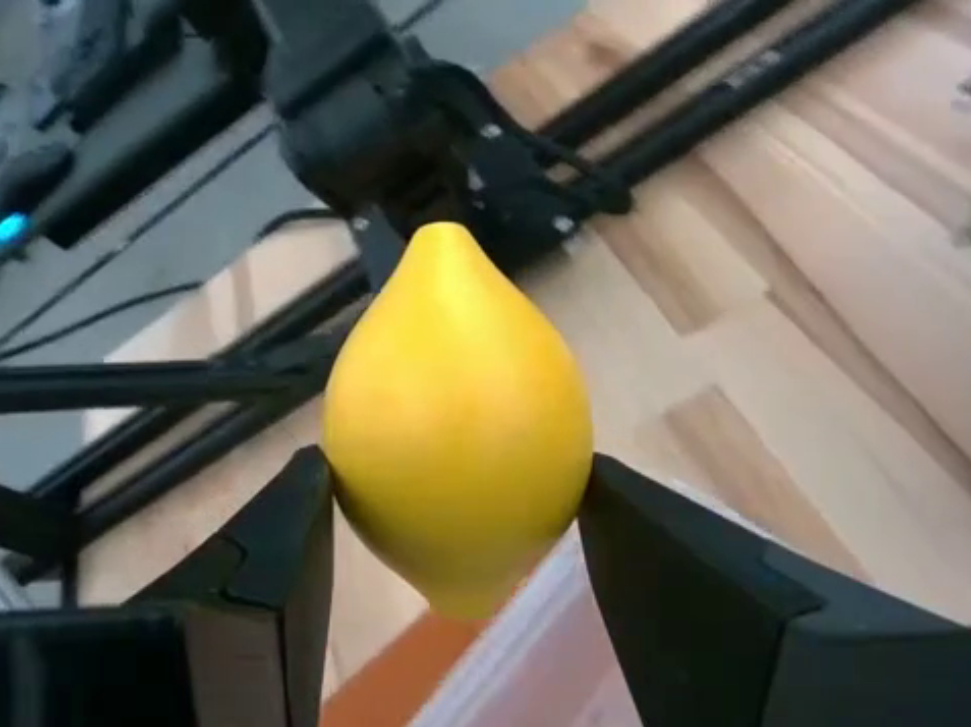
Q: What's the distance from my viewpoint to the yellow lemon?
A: 3.5 inches
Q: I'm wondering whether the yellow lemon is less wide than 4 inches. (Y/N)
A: Y
